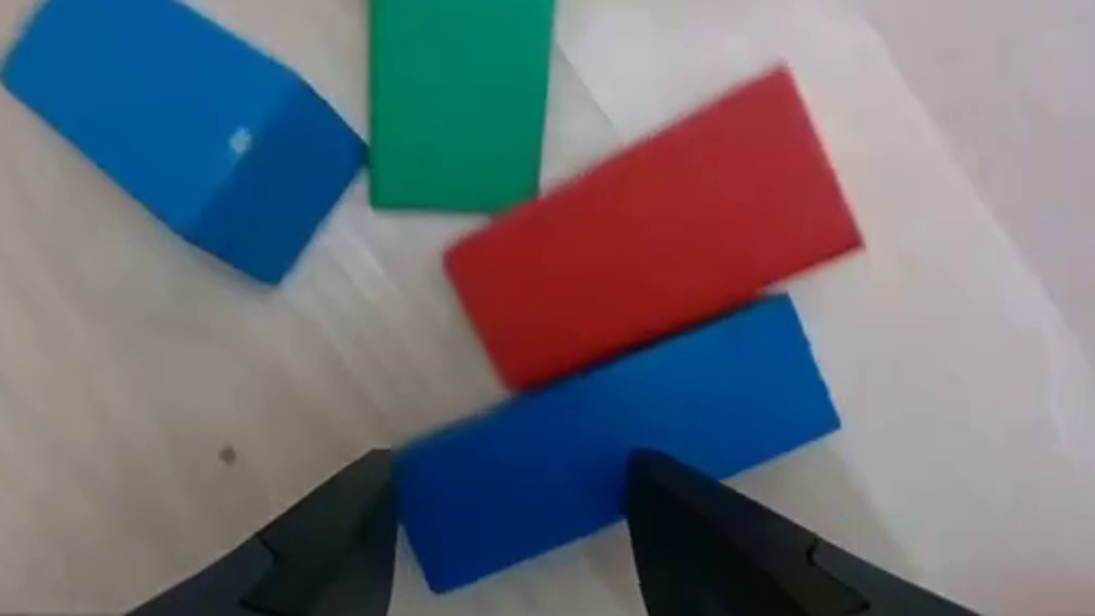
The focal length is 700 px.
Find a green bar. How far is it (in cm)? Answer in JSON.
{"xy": [461, 74], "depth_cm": 11.4}
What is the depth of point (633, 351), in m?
0.11
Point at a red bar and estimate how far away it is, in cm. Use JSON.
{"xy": [655, 225], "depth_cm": 10.9}
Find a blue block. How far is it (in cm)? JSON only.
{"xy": [182, 115], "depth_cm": 10.8}
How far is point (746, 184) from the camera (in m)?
0.10
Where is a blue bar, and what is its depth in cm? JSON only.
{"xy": [508, 502], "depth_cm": 11.5}
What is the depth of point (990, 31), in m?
0.12
